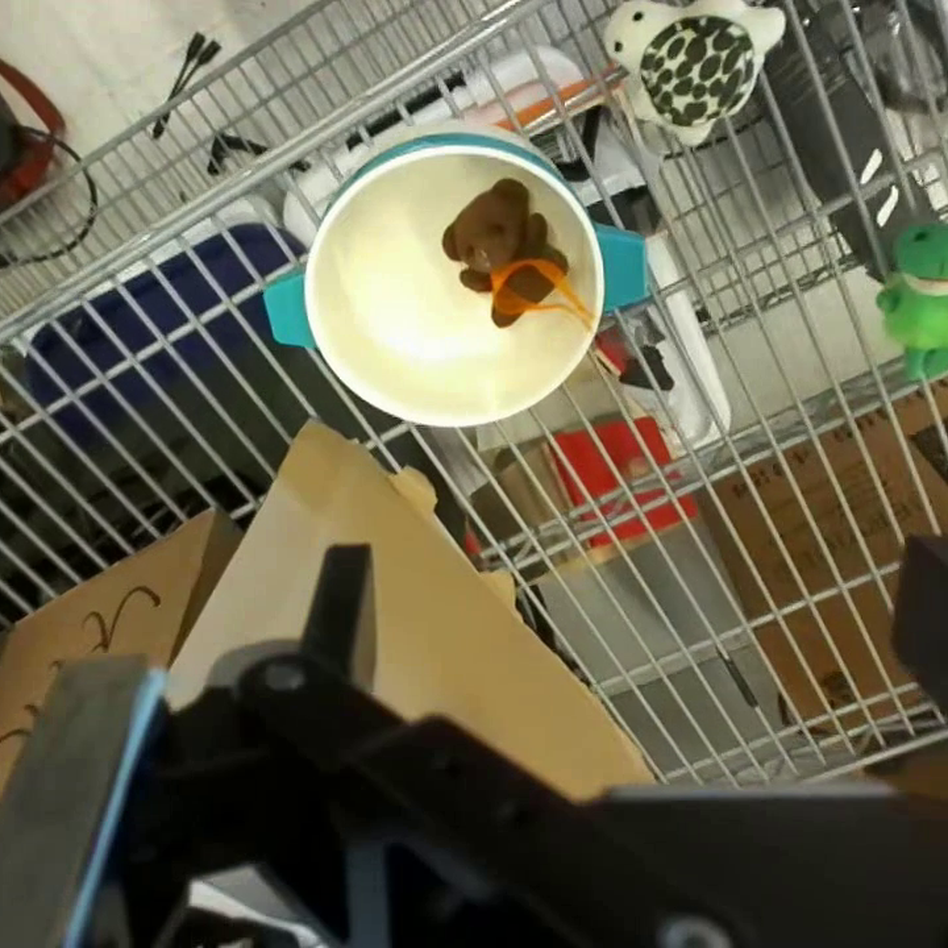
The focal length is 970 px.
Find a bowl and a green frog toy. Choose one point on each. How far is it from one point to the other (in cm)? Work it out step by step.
Bowl: at (382, 295), depth ≈ 43.6 cm
Green frog toy: at (934, 295), depth ≈ 42.9 cm
Gap across the image ≈ 24.5 cm
Depth gap = 43.6 − 42.9 = 0.7 cm
Distance = √(gap across the image² + depth gap²) = √(24.5² + 0.7²) = 24.5 cm
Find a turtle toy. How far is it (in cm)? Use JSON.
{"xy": [691, 73], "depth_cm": 38.3}
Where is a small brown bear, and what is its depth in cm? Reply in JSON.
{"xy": [498, 236], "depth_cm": 41.5}
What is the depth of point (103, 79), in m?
1.044
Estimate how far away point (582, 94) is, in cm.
41.9
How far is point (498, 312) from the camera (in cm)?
43.7
